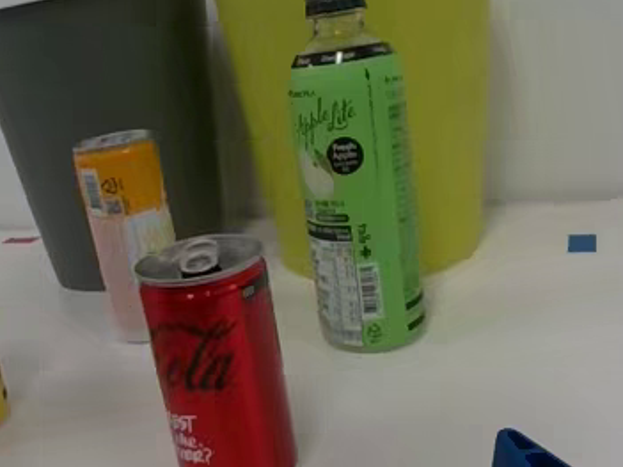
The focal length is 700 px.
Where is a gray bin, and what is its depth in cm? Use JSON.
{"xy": [45, 79], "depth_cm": 50.2}
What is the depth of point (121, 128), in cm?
52.0
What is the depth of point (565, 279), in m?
0.448
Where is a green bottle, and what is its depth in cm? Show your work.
Location: (348, 114)
Opposite edges: (300, 164), (408, 154)
Apparent span = √((408 − 300)² + (164 − 154)²) = 108 px
Physical span ≈ 5.7 cm
Distance from the camera = focal length × physical span ÷ apparent span = 700 × 5.7 ÷ 108 = 36.9 cm
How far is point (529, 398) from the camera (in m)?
0.331
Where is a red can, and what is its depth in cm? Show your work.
Location: (213, 331)
Opposite edges: (159, 383), (281, 357)
Apparent span = √((281 − 159)² + (383 − 357)²) = 125 px
Physical span ≈ 5.0 cm
Distance from the camera = focal length × physical span ÷ apparent span = 700 × 5.0 ÷ 125 = 28.0 cm
